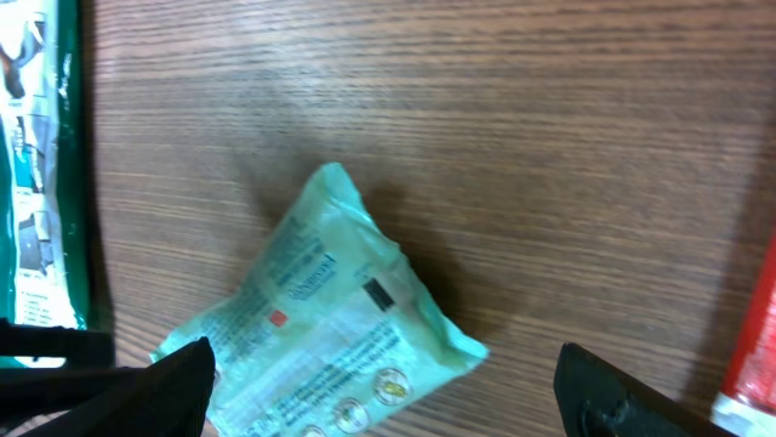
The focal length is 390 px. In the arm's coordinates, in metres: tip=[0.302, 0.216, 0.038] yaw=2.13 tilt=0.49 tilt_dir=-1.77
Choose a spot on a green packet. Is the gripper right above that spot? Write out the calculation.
Green packet: at (337, 344)
Spot straight below the gripper: (417, 322)
Gap right in the picture: about -0.026 m
Gap up in the picture: about -0.009 m
Picture right, in the arm's axes = (cos(yaw), sin(yaw)) = (cos(2.13), sin(2.13)) = (-0.531, 0.848)
Picture up, in the arm's axes = (-sin(yaw), cos(yaw)) = (-0.848, -0.531)
Move = gap right * picture right + gap up * picture up = -0.026 * (-0.531, 0.848) + (-0.009) * (-0.848, -0.531) = (0.021, -0.017) m
New position = tip + move = (0.302, 0.216) + (0.021, -0.017) = (0.323, 0.199) m
Length of the move = sqrt(0.021^2 + (-0.017)^2) = 0.027 m
Lined up (within 0.02 m)? 0.027 >= 0.02, so no
